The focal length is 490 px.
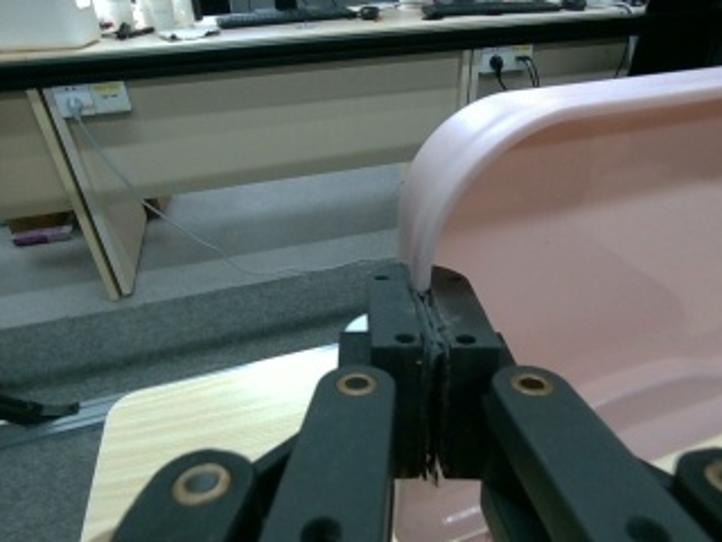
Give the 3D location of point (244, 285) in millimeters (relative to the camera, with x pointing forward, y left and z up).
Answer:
(1653, 387, -49)

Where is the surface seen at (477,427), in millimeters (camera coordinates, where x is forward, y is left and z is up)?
(78, -19, -25)

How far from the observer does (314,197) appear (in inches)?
86.70

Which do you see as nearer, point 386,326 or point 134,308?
point 386,326

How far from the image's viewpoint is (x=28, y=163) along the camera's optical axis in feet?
4.397

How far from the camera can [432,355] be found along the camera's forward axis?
0.264ft

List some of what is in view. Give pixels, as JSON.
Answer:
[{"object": "lid", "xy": [662, 226]}]

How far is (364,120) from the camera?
1529 mm

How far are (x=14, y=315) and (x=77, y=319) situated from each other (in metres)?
0.223

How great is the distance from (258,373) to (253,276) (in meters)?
1.292

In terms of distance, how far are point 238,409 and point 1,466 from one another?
1.041 meters

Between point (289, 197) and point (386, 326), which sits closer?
point (386, 326)

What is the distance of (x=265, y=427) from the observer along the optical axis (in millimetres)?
391

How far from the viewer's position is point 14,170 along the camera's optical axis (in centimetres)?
134.2

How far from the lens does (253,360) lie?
1360 millimetres

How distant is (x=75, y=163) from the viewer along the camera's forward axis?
1.353m

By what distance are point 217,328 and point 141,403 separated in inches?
42.70

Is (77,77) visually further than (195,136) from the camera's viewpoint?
No
